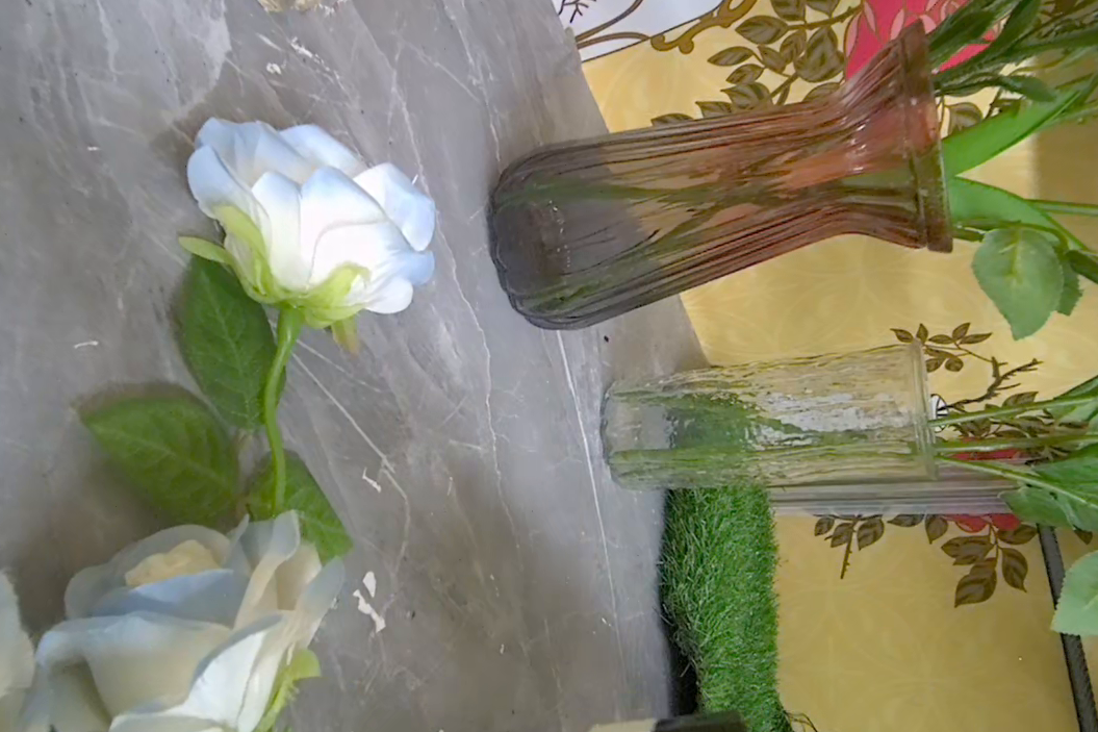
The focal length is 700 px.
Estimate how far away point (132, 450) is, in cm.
21.2
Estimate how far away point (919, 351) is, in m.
0.40
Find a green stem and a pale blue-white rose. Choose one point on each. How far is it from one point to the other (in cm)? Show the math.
Green stem: pixel (288, 312), depth ≈ 24.2 cm
Pale blue-white rose: pixel (330, 226), depth ≈ 22.4 cm
Gap in the image plane ≈ 3.0 cm
Depth gap = 24.2 - 22.4 = 1.8 cm
Distance = √(gap in the image plane² + depth gap²) = √(3.0² + 1.8²) = 3.5 cm
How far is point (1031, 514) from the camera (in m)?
0.42
